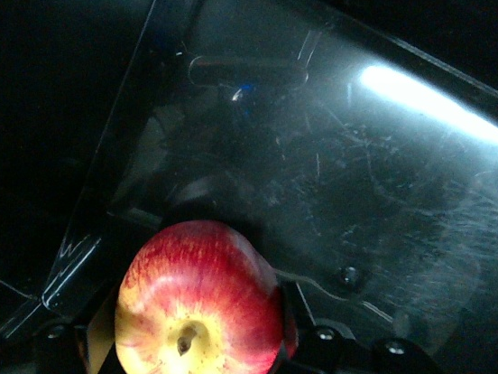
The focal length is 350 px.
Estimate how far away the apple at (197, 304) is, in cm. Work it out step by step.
True size ≈ 6.4 cm
Edge pixels: (116, 304), (281, 304)
Size in pixels = 281 - 116 = 165 px
Distance from the camera = focal length · true size / size in pixels = 350 · 6.4 / 165 = 13.6 cm
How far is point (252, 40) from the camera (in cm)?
16.0
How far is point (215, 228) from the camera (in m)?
0.156
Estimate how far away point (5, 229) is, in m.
0.139
